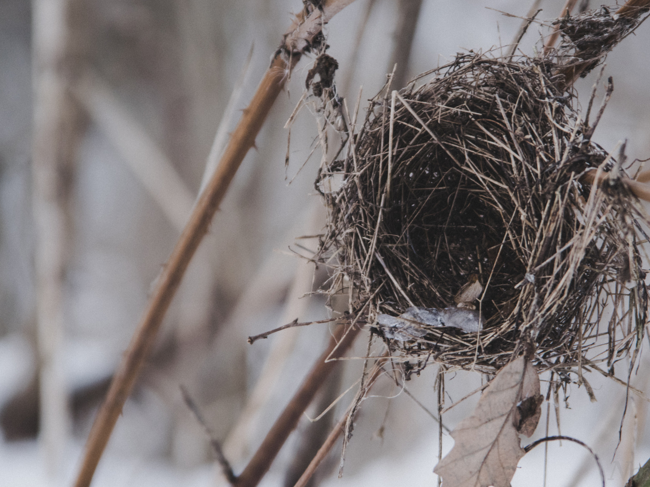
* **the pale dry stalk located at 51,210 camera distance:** 396 mm.
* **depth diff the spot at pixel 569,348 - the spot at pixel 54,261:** -224 mm.
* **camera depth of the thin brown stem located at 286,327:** 154 mm.
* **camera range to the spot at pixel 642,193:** 130 mm.
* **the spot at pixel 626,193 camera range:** 131 mm.
